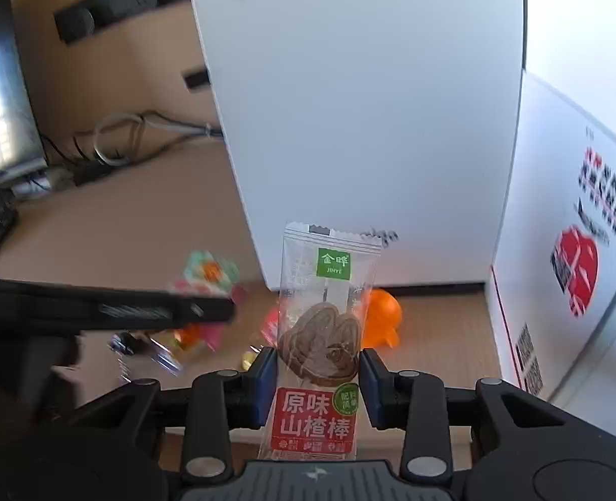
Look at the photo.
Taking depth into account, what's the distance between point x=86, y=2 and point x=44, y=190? 36.2 cm
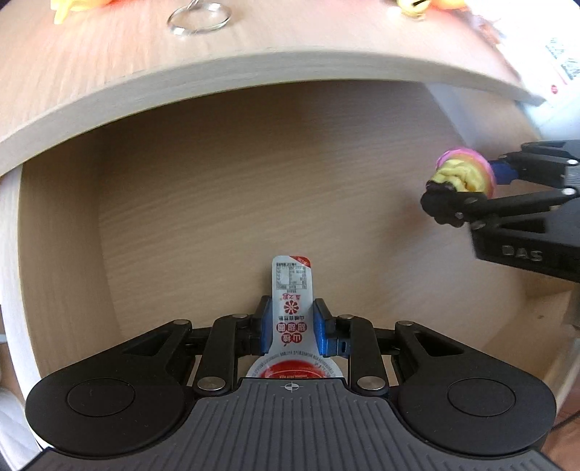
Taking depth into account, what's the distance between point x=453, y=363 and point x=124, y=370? 9.3 cm
